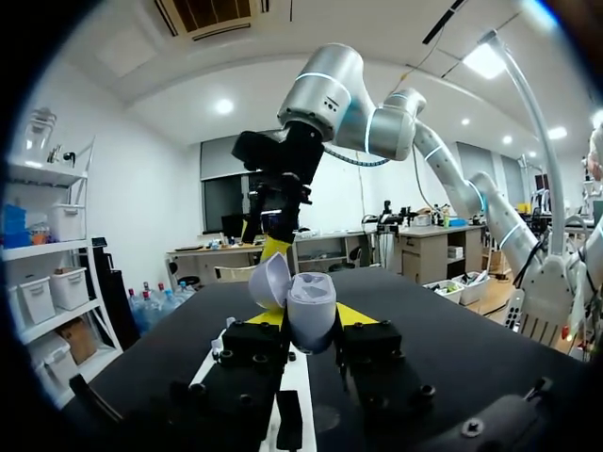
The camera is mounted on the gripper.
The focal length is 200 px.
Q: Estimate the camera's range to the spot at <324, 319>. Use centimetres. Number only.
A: 9.3
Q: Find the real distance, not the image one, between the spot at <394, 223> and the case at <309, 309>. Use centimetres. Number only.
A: 210.6
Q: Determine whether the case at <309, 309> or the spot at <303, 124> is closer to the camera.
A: case at <309, 309>
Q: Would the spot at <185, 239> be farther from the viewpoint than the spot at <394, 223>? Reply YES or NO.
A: YES.
